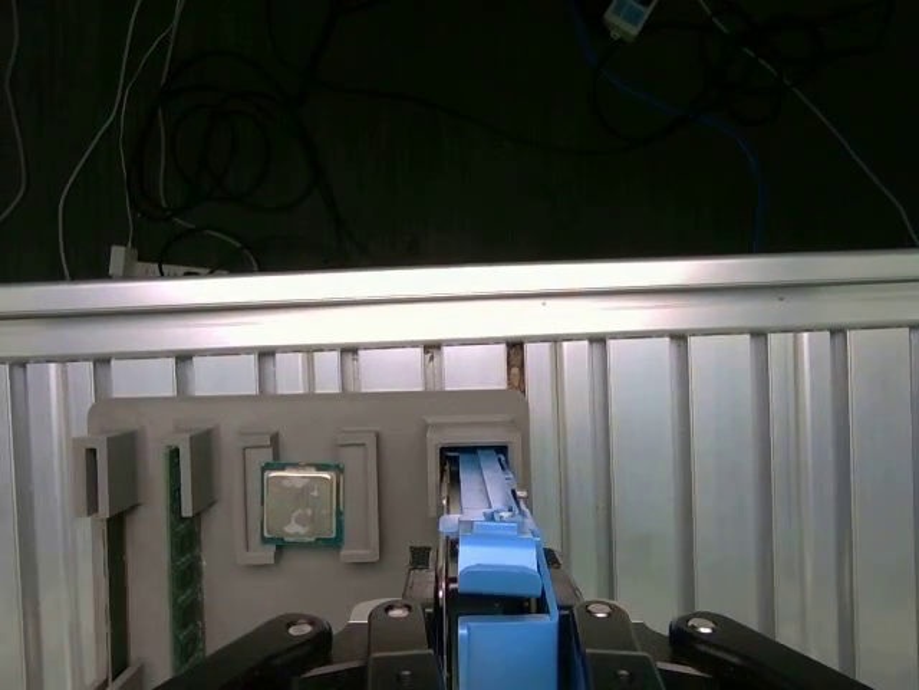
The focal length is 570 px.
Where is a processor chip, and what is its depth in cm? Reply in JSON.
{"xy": [302, 506], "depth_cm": 25.2}
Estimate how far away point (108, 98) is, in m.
1.096
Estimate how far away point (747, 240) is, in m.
1.111
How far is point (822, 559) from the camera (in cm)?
27.8
